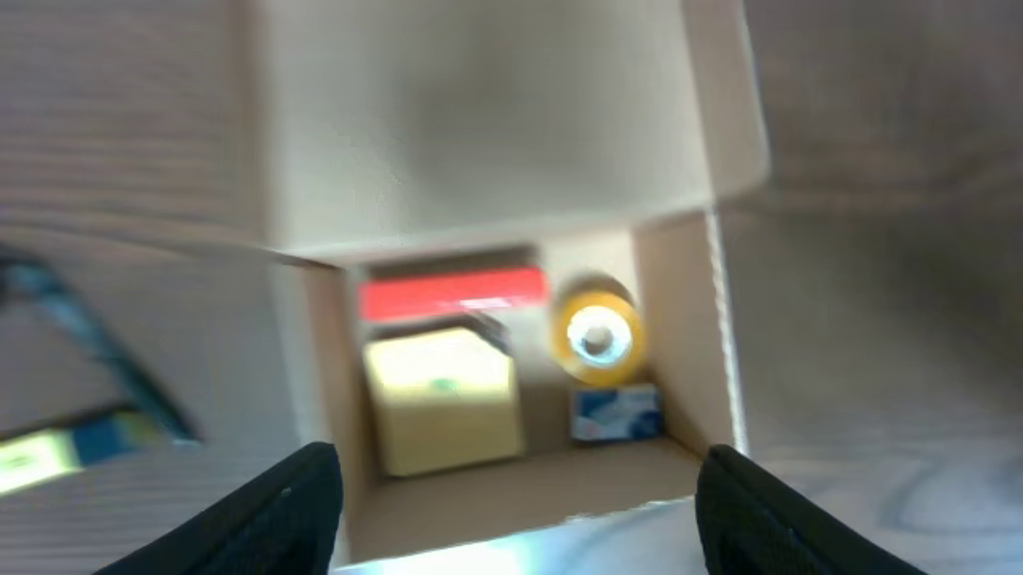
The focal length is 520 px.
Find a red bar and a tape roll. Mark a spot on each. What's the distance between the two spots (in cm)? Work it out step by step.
Red bar: pixel (453, 294), depth ~ 28.7 cm
Tape roll: pixel (598, 328), depth ~ 32.2 cm
Gap across the image ~ 8.8 cm
Depth gap = 32.2 - 28.7 = 3.5 cm
Total distance = sqrt(gap across the image**2 + depth gap**2) = sqrt(8.8**2 + 3.5**2) = 9.5 cm
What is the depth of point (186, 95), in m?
0.301
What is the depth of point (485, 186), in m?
0.226
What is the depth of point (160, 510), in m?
0.301
